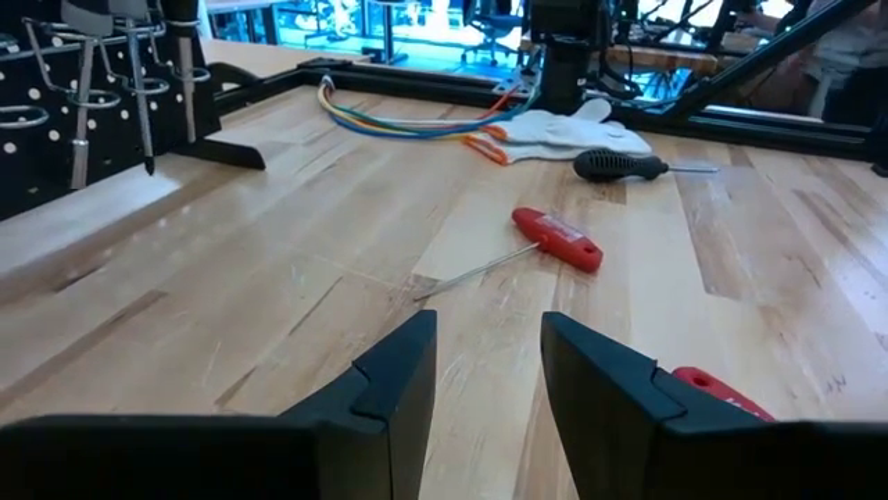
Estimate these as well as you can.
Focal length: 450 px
nearest to gripper (the black peg board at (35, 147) | the red screwdriver at (557, 238)): red screwdriver
the black-handled screwdriver at (602, 165) depth along approach from the fingertips (metres): 0.31
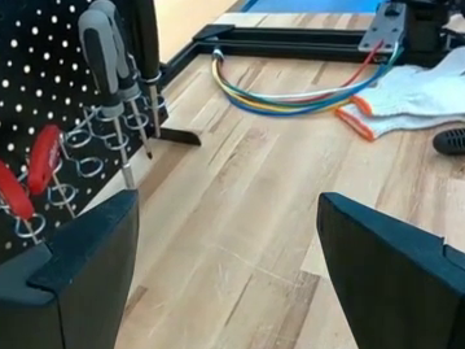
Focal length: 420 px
nearest to gripper (the black-handled screwdriver at (456, 142) | the black screwdriver at (93, 22)): black screwdriver
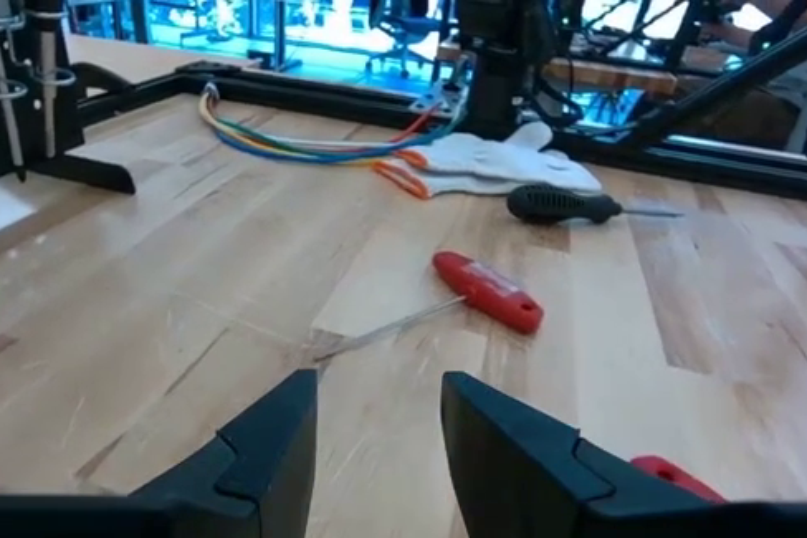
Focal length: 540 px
nearest to gripper (the slim red tool handle at (493, 295) | the black-handled screwdriver at (544, 206)): slim red tool handle
